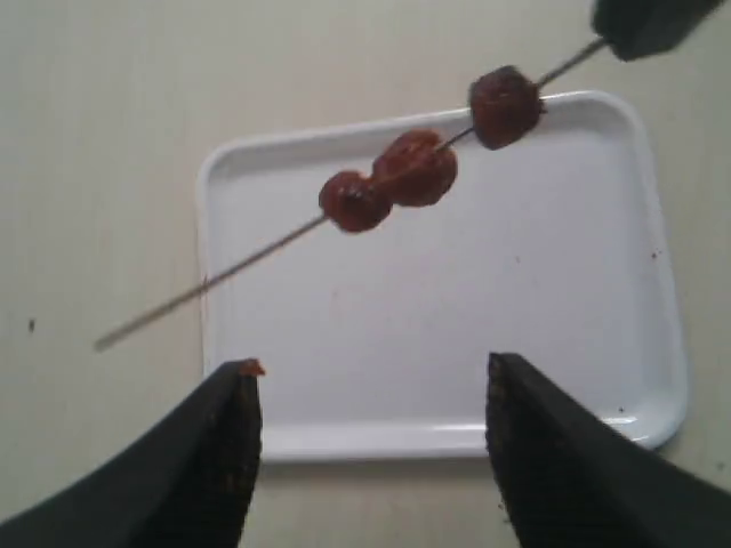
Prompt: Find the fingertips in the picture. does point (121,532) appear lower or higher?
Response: Point (121,532) is lower in the picture.

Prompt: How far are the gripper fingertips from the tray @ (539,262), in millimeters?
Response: About 218 mm from the tray @ (539,262).

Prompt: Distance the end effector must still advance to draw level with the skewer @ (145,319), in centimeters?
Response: Around 20.3 cm forward.

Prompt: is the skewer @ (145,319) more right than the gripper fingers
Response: Nope.

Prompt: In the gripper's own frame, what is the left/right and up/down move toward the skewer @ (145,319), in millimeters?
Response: It's 133 mm left and 88 mm down.

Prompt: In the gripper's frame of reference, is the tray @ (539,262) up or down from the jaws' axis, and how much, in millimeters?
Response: You'd move 45 mm down.

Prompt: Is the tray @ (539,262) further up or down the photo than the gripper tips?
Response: In the photo, the tray @ (539,262) appears further up.

